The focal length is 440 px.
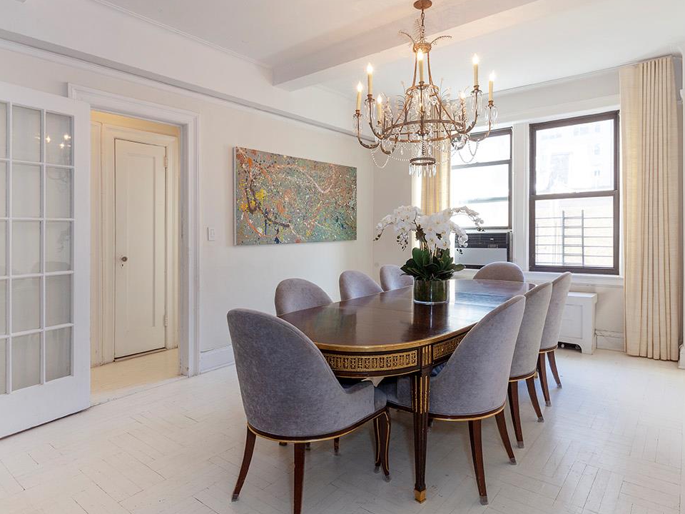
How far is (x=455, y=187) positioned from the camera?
540 centimetres

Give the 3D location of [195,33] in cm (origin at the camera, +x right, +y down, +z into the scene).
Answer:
(-113, -173, 337)

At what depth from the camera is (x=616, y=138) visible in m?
4.30

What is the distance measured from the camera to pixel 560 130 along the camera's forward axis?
461 centimetres

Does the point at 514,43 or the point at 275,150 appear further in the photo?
the point at 275,150

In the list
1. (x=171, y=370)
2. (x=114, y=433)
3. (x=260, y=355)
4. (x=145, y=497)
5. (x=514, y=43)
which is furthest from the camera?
(x=171, y=370)

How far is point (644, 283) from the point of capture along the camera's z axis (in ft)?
12.7

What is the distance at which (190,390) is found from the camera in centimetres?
345

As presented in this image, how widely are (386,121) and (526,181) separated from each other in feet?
8.82

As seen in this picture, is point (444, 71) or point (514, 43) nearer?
point (514, 43)

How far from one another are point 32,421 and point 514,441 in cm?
286

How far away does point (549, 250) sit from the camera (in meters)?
4.77

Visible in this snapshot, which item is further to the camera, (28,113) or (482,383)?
(28,113)

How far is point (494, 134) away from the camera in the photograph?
5.03 m

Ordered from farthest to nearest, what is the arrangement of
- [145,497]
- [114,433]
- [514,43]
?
[514,43]
[114,433]
[145,497]

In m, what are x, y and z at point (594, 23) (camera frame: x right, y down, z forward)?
(1.87, -1.73, 3.07)

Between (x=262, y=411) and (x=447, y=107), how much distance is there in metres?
2.17

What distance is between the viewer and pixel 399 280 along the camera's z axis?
13.2ft

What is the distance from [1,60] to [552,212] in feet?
16.0

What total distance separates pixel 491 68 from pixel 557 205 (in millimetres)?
1698

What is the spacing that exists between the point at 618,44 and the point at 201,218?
379cm

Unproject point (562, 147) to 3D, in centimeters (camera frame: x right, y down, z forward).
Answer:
(241, -120, 462)

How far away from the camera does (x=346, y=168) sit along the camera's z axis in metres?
5.20
